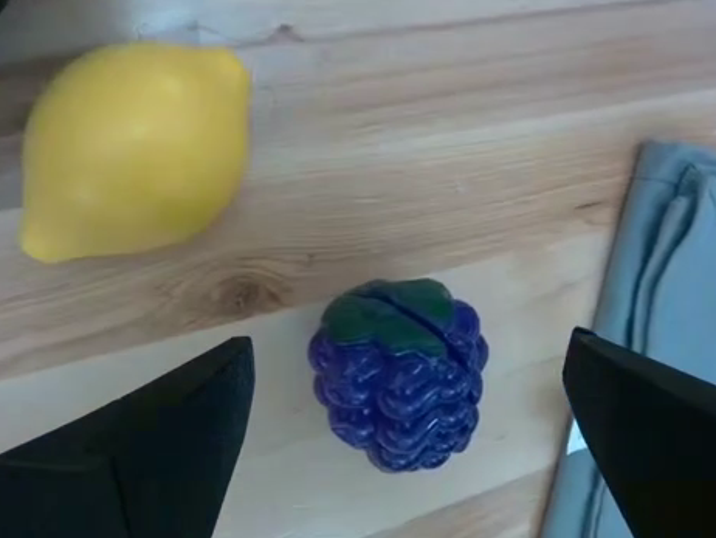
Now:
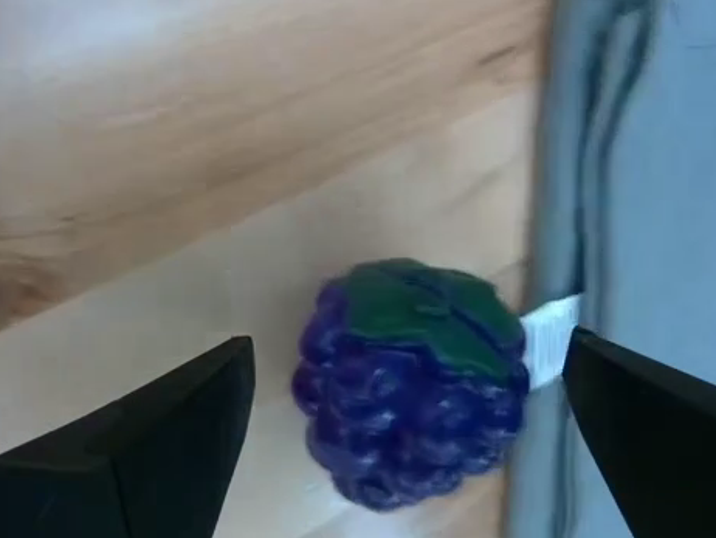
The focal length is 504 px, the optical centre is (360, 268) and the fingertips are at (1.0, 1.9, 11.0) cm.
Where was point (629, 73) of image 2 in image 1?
[679, 234]
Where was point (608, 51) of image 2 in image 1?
[665, 218]
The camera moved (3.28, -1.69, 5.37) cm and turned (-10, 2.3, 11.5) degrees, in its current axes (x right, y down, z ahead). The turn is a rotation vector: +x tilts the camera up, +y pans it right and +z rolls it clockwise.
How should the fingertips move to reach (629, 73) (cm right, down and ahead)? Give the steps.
Match in image 1: (679, 234)
Lens distortion: small, but there's too little parallax to triangulate reliably
Estimated depth ≈ 12.1 cm
Right of the camera = (x - centre x) * depth / focal length = (629 - 360) * 12.1 / 504 = 6.5 cm
Down from the camera = (y - centre y) * depth / focal length = (73 - 268) * 12.1 / 504 = -4.7 cm
Offset = (right, down, depth) - fingertips = (6.5, -4.7, 12.1) - (1.0, 1.9, 11.0) = (5.5, -6.6, 1.1) cm
Is that point where the fingertips would close? no
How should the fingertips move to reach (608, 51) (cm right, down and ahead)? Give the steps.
Match in image 1: (665, 218)
Lens distortion: small, but there's too little parallax to triangulate reliably
Estimated depth ≈ 12.0 cm
Right of the camera = (x - centre x) * depth / focal length = (608 - 360) * 12.0 / 504 = 5.9 cm
Down from the camera = (y - centre y) * depth / focal length = (51 - 268) * 12.0 / 504 = -5.2 cm
Offset = (right, down, depth) - fingertips = (5.9, -5.2, 12.0) - (1.0, 1.9, 11.0) = (4.9, -7.1, 1.0) cm
Is that point where the fingertips would close? no
